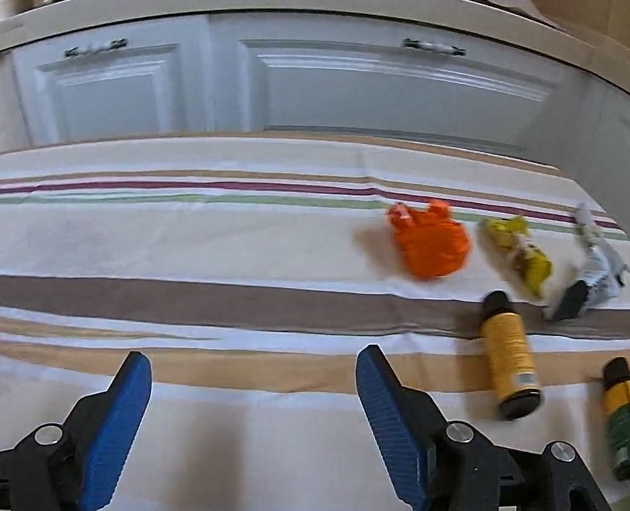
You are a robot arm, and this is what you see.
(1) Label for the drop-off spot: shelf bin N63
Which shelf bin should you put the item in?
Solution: Bin N63
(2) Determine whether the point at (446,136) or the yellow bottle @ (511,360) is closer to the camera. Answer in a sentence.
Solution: Checking the point at (446,136) against the yellow bottle @ (511,360), the one with less depth is the yellow bottle @ (511,360).
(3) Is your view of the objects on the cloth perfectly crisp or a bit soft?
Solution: A bit soft
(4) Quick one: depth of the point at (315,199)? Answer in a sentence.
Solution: The point at (315,199) appears at a camera distance of 0.295 m.
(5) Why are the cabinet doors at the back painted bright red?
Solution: They aren't red; the cabinet doors are a pale grey-white.
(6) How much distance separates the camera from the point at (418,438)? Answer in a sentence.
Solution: The point at (418,438) has a depth from the camera of 0.078 m.
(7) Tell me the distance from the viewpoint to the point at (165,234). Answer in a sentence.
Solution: Relative to the camera, the point at (165,234) sits at a depth of 0.245 m.
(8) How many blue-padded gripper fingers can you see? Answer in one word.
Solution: Two
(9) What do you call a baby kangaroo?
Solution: A joey
